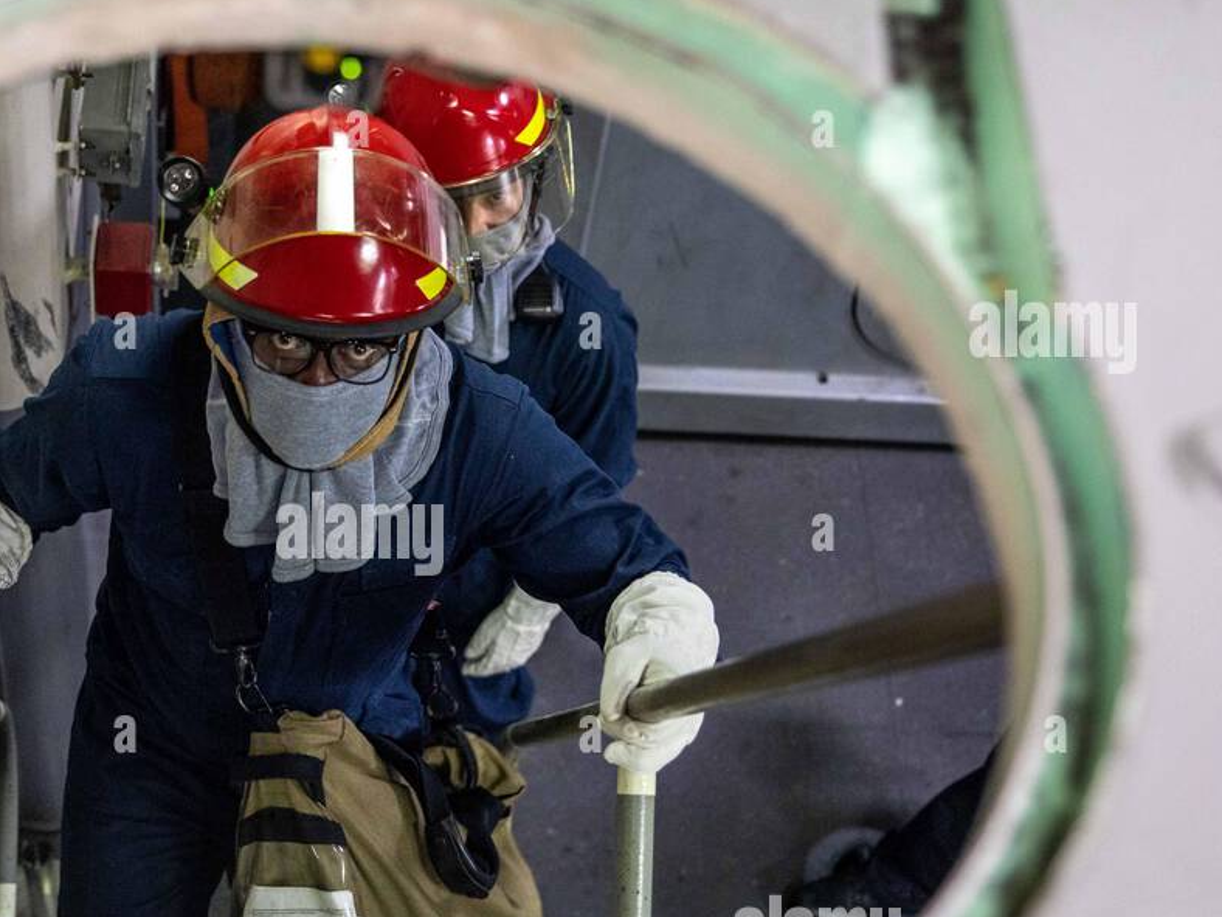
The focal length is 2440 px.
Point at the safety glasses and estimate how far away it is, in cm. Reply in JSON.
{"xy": [312, 349], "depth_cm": 241.5}
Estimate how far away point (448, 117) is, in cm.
293.9
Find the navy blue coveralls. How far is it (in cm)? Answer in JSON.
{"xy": [304, 658], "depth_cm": 264.1}
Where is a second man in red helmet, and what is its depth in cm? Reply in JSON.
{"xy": [520, 334], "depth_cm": 305.1}
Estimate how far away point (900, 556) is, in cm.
389.5
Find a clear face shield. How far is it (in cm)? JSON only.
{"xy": [331, 245], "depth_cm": 240.8}
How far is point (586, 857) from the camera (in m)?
3.573
